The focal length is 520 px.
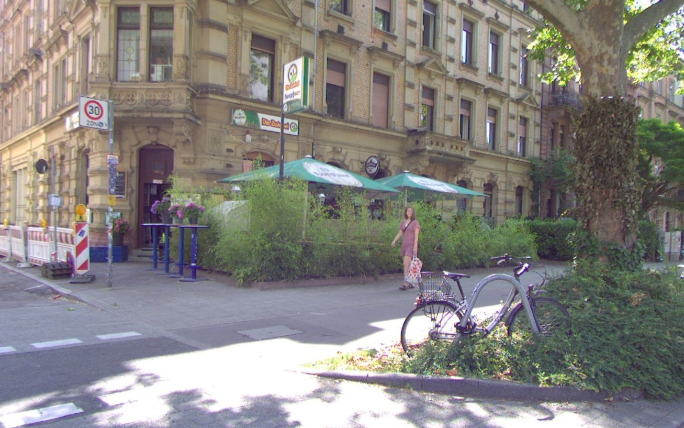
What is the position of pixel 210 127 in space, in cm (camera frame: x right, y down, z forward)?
(-407, -256, 1597)

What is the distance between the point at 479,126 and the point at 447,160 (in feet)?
12.5

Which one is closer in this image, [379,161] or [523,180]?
[379,161]

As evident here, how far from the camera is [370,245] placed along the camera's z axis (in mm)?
12838

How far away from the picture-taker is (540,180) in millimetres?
30230

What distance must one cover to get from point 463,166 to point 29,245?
1735 cm

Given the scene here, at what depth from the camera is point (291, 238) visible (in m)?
11.2

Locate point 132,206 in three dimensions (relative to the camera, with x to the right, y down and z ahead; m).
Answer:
(-6.58, -0.24, 16.08)

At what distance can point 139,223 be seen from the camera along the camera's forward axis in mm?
16380

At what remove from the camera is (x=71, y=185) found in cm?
1844

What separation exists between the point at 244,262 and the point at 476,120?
717 inches

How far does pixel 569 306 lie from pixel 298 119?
1333cm

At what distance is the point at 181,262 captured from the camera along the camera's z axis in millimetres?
13122

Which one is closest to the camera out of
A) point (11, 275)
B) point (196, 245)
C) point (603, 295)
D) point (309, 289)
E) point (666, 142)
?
point (603, 295)

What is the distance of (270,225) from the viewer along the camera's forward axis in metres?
11.0

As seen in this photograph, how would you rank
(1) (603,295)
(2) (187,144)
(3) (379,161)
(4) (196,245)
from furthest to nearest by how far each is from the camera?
1. (3) (379,161)
2. (2) (187,144)
3. (4) (196,245)
4. (1) (603,295)

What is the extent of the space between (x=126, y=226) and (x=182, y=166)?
2.44m

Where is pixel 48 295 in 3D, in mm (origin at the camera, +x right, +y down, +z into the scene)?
(-5773, 1540, 9945)

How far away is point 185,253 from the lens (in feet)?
42.4

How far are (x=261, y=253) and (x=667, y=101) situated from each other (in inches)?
1760

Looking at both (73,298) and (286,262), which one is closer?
(73,298)

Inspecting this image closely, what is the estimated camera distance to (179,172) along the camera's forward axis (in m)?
15.8

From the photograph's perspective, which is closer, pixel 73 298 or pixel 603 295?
pixel 603 295
